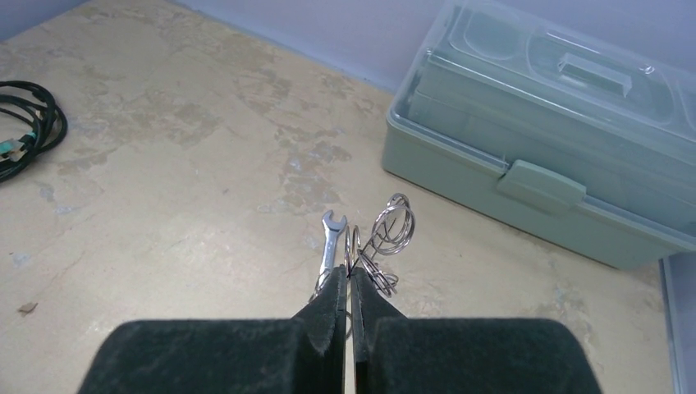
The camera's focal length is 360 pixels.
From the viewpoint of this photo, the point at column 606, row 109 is 15.1 inches away.
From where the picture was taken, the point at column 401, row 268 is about 18.5 inches away.
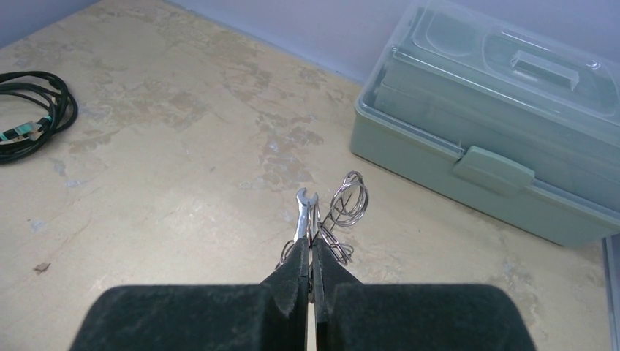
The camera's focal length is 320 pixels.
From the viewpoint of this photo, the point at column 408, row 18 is 18.0 inches away.
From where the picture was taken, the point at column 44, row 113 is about 20.0 inches away.
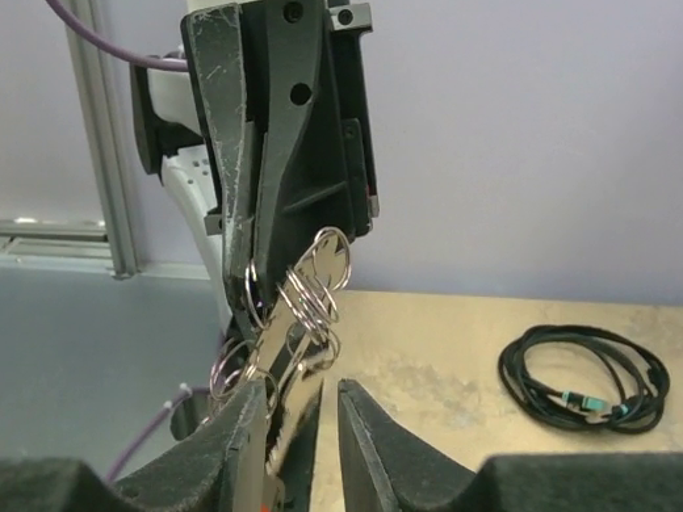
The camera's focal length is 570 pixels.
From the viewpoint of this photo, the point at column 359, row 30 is 9.2 inches away.
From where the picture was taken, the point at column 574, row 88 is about 27.1 inches away.
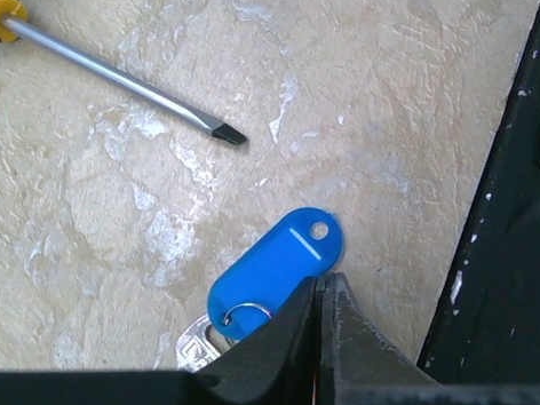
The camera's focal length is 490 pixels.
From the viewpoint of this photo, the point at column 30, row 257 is 7.0 inches away.
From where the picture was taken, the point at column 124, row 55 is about 7.5 inches away.
